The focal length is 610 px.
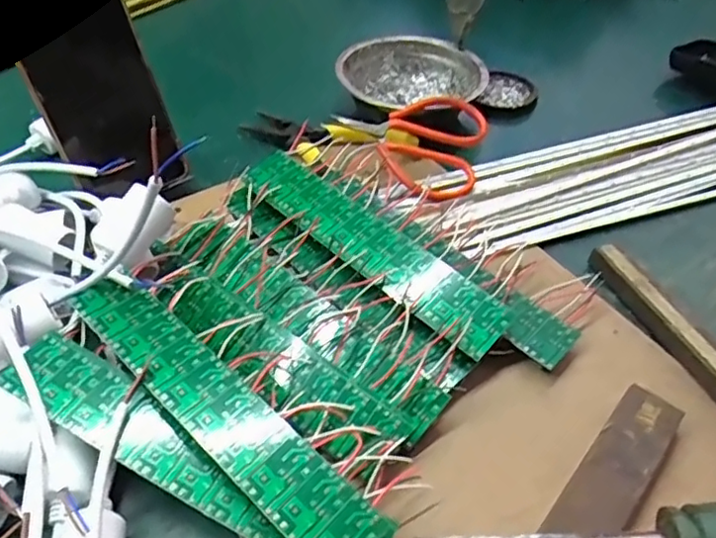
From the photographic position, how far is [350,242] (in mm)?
394

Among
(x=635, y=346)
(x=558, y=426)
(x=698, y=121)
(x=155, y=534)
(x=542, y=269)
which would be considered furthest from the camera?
(x=698, y=121)

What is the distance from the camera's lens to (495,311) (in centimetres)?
36.1

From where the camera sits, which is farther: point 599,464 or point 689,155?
point 689,155

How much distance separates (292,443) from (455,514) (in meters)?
0.090

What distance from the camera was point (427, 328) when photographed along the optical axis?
36.3cm

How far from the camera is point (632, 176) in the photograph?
0.468 meters

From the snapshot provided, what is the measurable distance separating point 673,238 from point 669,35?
0.353 metres

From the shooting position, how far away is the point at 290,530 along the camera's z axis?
27.1 cm

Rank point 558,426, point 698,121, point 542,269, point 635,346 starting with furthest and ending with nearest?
1. point 698,121
2. point 542,269
3. point 635,346
4. point 558,426

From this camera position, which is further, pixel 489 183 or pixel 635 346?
pixel 489 183

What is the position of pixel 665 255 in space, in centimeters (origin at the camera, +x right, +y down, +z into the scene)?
(21.1, -0.9, 42.3)

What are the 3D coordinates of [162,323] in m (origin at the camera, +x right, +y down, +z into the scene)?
(-0.106, 0.030, 0.333)

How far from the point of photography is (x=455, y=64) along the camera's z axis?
0.554m

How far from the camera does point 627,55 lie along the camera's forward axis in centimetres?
70.8

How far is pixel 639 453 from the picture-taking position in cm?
31.1

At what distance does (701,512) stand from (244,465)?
0.187 m

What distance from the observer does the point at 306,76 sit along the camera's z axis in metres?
0.607

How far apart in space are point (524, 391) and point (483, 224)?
0.138m

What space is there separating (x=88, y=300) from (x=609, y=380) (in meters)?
0.300

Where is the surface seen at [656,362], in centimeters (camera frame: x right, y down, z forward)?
(17.9, 5.6, 36.9)

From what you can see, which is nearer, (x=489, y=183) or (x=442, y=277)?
(x=442, y=277)

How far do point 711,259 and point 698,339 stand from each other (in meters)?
0.094
